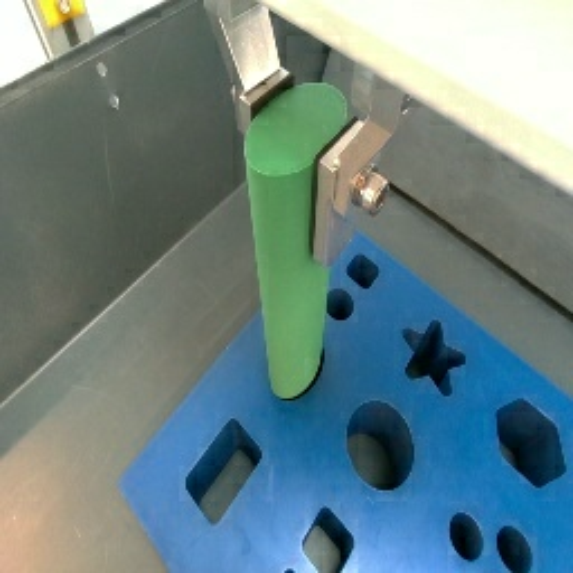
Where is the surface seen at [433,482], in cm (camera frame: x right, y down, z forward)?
(9.3, 9.0, 21.2)

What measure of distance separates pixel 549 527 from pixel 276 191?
0.221 metres

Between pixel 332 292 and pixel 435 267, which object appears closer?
pixel 332 292

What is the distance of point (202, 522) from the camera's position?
0.201 m

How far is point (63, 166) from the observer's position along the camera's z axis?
268 millimetres

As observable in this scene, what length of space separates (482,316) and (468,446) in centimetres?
13.5

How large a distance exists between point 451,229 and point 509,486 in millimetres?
215

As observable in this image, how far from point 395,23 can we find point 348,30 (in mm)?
12

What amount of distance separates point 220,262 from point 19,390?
0.189 meters

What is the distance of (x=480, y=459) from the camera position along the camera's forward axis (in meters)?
0.218

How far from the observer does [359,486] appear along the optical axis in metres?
0.211

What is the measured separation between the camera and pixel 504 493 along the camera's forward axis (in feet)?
0.686

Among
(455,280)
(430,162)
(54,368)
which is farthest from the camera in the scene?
(430,162)

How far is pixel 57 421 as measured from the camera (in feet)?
0.909

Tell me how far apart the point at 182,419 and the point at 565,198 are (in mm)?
357

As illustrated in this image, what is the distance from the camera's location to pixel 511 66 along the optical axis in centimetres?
6.5

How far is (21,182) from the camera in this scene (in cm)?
25.1

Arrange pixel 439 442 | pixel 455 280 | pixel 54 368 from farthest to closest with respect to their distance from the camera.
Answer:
pixel 455 280 → pixel 54 368 → pixel 439 442

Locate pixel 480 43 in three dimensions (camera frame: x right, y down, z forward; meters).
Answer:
(0.039, -0.036, 0.067)

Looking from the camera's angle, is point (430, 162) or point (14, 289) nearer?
point (14, 289)

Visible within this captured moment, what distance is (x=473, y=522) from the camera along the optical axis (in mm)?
203

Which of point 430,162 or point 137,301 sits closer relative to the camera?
point 137,301

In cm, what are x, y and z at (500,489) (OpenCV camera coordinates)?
(13.4, 9.3, 21.0)
